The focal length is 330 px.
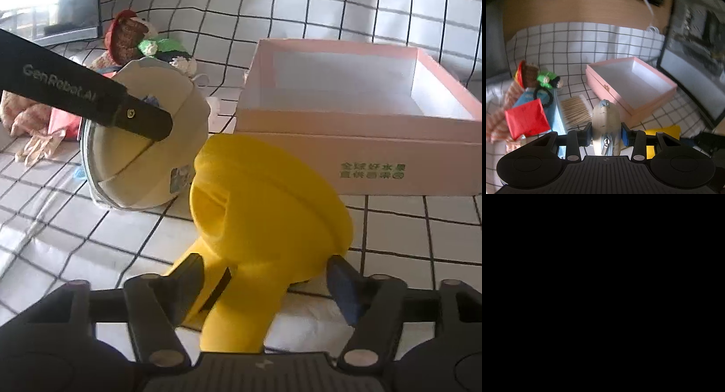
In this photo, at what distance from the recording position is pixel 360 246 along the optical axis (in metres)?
0.198

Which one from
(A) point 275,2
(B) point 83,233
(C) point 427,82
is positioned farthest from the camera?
(A) point 275,2

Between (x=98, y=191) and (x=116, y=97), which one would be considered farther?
(x=98, y=191)

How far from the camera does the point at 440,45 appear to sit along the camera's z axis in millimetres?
318

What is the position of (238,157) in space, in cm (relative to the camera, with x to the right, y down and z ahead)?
(-0.1, -1.5, 12.5)

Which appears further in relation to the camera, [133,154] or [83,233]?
[83,233]

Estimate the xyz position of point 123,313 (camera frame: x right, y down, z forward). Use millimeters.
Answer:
(-33, 32, 83)

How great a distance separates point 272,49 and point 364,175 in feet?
0.689

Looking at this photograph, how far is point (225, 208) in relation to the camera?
0.127 metres

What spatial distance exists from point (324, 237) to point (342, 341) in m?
0.063

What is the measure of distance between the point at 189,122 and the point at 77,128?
0.612 feet

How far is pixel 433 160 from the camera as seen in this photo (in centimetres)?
20.9

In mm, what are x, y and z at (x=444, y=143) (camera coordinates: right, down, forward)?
(142, -36, 198)

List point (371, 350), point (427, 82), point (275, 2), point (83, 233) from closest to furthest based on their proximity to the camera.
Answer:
1. point (371, 350)
2. point (83, 233)
3. point (427, 82)
4. point (275, 2)

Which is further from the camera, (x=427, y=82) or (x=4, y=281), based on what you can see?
(x=427, y=82)

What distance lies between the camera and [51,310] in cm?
7.2

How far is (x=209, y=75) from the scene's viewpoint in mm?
419

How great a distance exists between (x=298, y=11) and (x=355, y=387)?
1.413ft

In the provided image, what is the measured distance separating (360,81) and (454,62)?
129mm

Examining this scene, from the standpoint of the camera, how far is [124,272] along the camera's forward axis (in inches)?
7.76

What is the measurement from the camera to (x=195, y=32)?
16.03 inches

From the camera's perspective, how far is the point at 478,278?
0.164 meters

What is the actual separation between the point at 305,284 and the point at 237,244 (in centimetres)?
7.3
